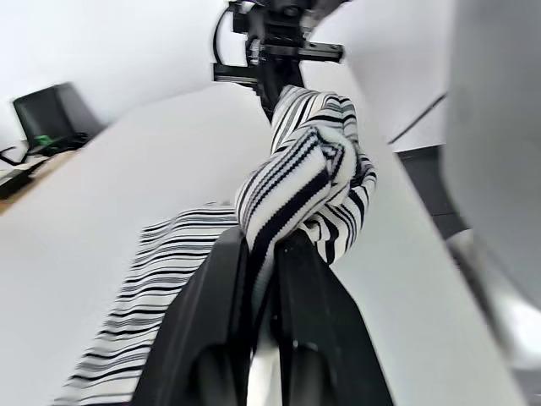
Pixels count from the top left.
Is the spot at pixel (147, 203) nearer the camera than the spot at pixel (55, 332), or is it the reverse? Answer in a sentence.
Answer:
Between the spot at pixel (147, 203) and the spot at pixel (55, 332), the one closer to the camera is the spot at pixel (55, 332).
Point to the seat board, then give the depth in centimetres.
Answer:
I can't tell, because I don't see any seat board.
